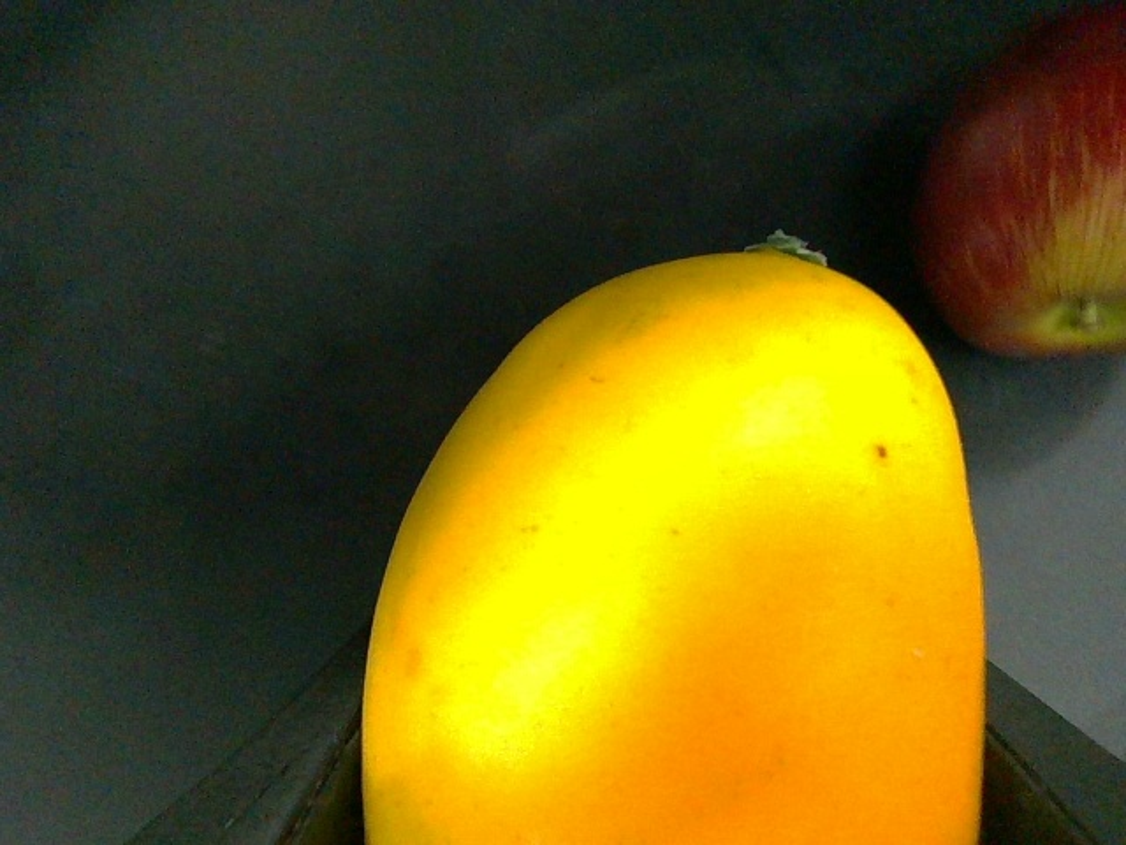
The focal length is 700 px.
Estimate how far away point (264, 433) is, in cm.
25.1
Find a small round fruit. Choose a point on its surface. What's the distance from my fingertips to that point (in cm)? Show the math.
Where the fingertips would meet: pixel (618, 588), depth ~ 10.0 cm
Small round fruit: pixel (1028, 175), depth ~ 14.5 cm
Ahead = object depth - fingertip depth = 14.5 - 10.0 = 4.5 cm
Right of the fingertips ~ 8.9 cm
Down from the fingertips ~ -7.6 cm
Distance = sqrt(ahead**2 + right**2 + down**2) = sqrt(4.5**2 + 8.9**2 + (-7.6)**2) = 12.5 cm
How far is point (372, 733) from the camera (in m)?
0.066
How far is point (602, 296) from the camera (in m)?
0.074
